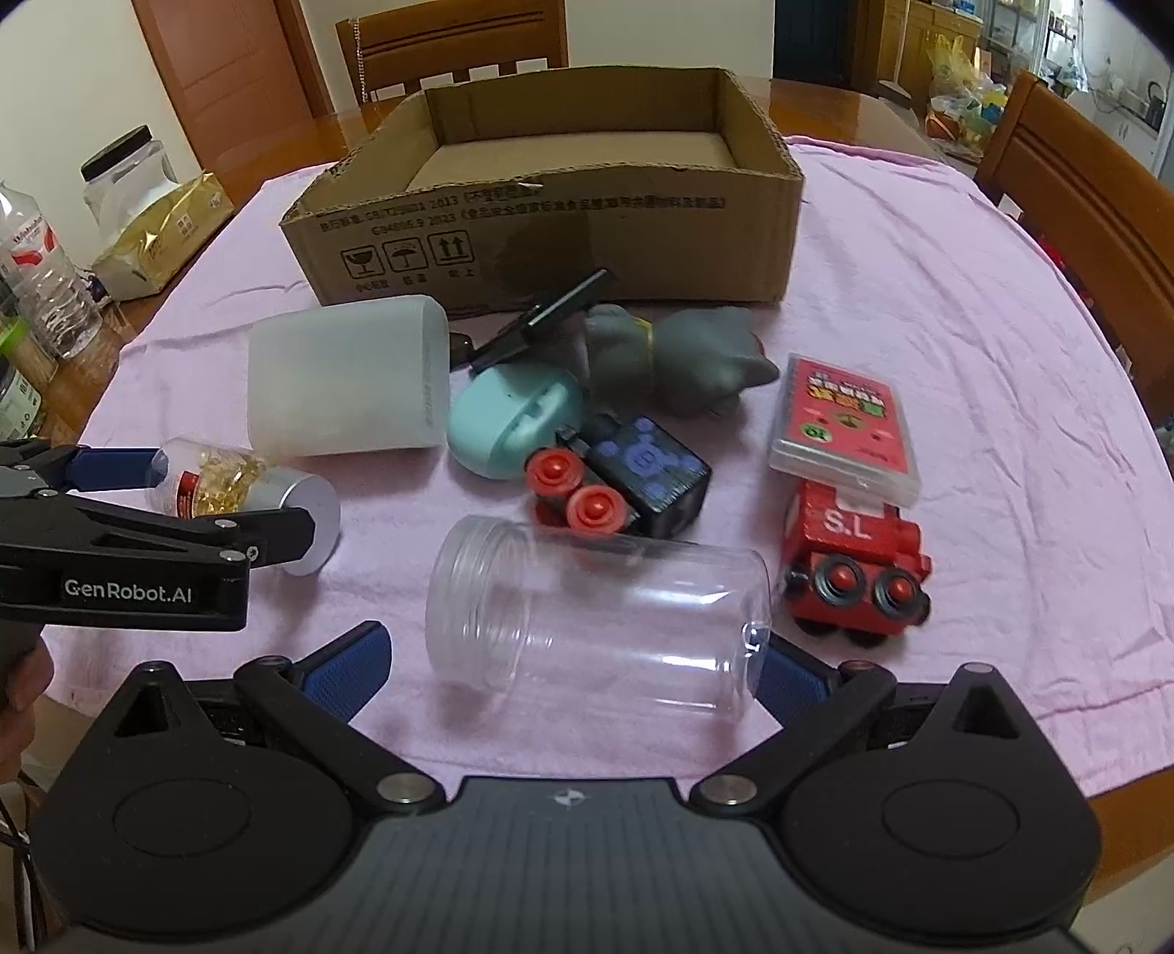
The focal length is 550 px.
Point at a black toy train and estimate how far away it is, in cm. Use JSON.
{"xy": [624, 489], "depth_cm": 17.6}
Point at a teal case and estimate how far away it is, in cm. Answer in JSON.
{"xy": [514, 423], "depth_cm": 20.3}
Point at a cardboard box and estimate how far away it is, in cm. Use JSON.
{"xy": [558, 221], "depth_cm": 21.8}
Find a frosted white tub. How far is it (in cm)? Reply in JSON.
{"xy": [345, 375], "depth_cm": 19.6}
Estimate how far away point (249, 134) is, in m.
1.317
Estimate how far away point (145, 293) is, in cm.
35.9
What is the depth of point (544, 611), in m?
0.137
